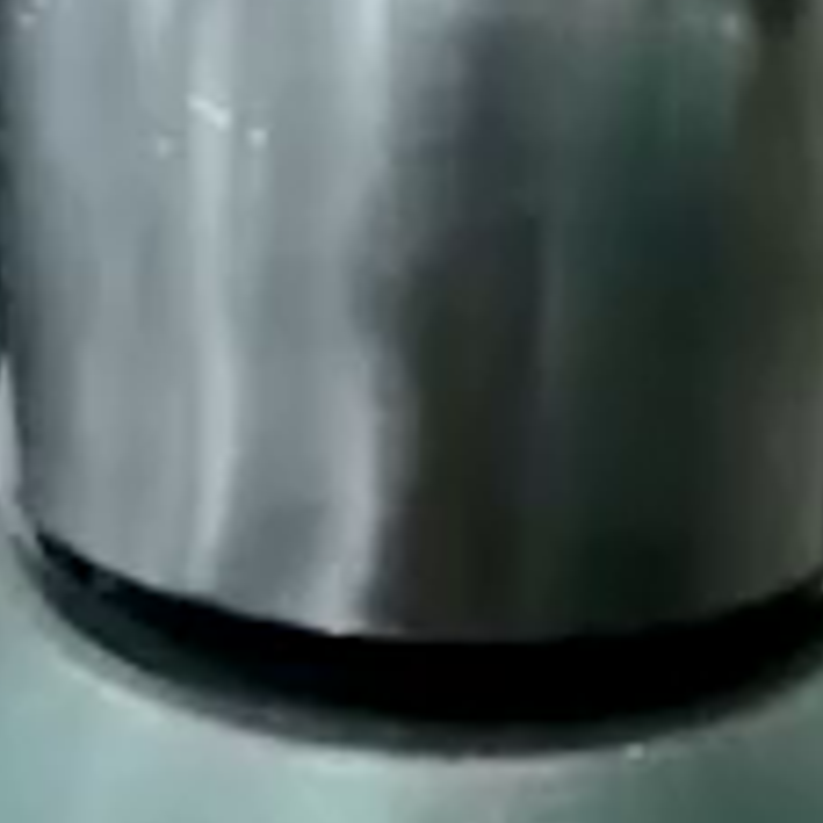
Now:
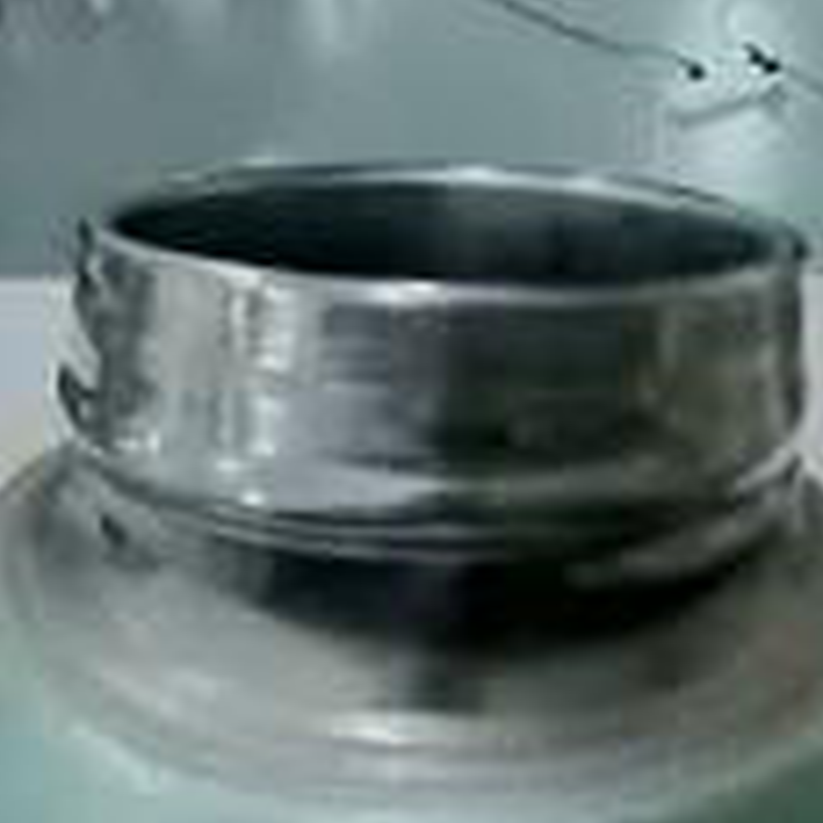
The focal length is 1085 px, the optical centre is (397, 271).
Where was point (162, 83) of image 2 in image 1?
hidden
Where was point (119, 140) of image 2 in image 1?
hidden
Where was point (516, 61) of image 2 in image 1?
hidden
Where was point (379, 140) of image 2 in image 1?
hidden
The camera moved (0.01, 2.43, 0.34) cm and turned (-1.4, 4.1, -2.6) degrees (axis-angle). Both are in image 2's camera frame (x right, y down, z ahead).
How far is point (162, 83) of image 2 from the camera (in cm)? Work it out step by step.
Match in image 1: hidden, so can't triangulate
Depth ≈ 239.5 cm
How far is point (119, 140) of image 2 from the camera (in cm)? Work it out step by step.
Match in image 1: hidden, so can't triangulate
Depth ≈ 218.4 cm
